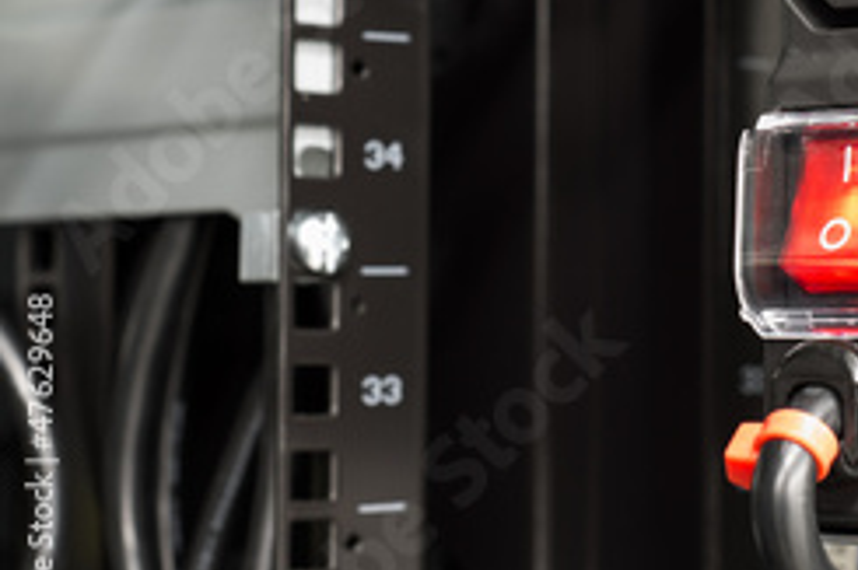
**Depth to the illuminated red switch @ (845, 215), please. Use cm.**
69 cm

